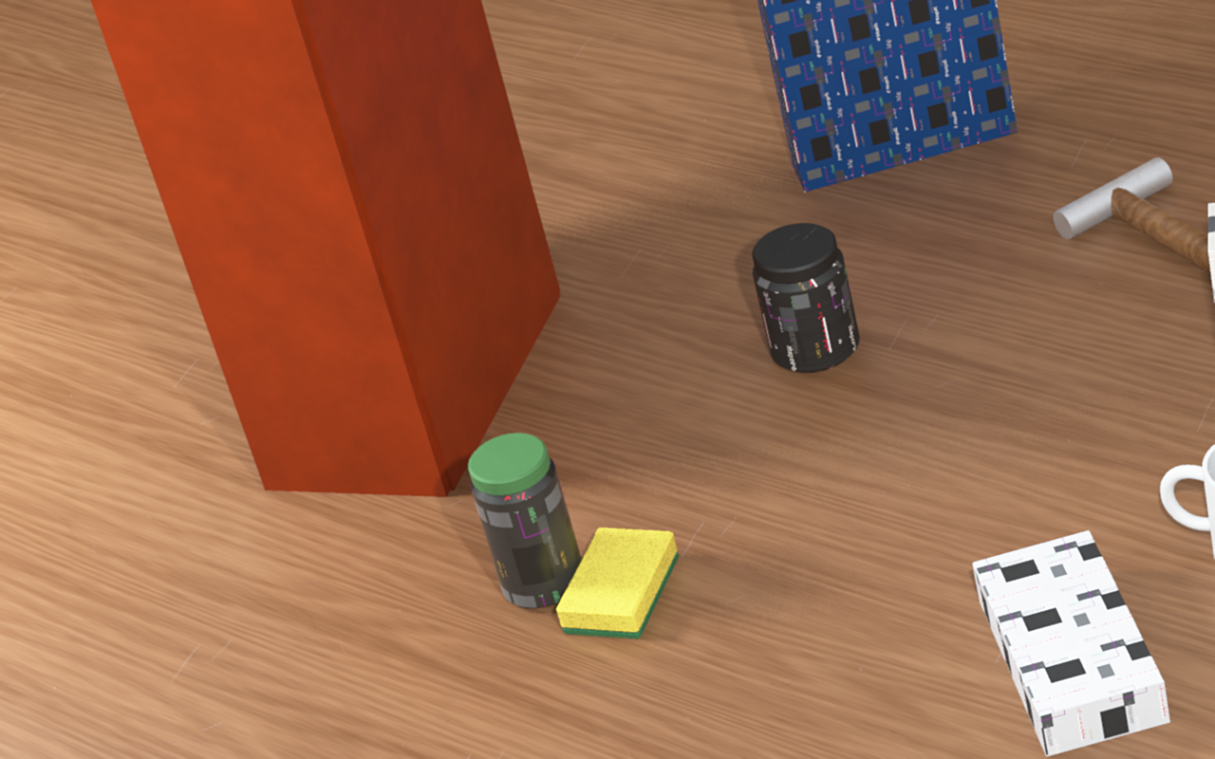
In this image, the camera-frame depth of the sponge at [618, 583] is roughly 2.35 metres.
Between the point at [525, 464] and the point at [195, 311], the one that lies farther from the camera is the point at [195, 311].
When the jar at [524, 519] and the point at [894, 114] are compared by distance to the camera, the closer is the jar at [524, 519].
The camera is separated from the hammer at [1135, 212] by 2.62 metres.
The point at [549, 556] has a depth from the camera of 2.36 metres.
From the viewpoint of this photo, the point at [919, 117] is 2.77 metres away.
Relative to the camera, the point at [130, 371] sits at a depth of 2.80 metres.
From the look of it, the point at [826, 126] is 2.76 metres from the camera.
